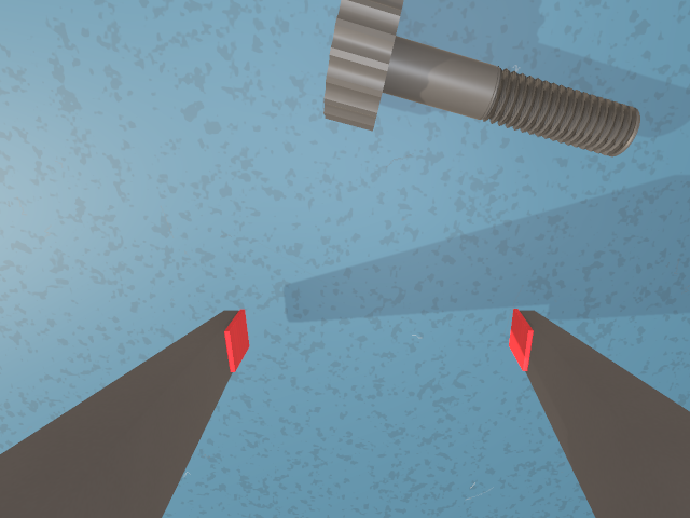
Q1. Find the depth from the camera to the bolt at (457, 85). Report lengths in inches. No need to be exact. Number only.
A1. 4

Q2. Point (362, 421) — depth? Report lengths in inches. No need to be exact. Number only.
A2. 7

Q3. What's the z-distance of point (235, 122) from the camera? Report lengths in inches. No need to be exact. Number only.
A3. 6

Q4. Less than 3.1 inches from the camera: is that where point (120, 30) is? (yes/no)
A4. No

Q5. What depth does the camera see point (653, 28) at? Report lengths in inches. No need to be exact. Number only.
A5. 5

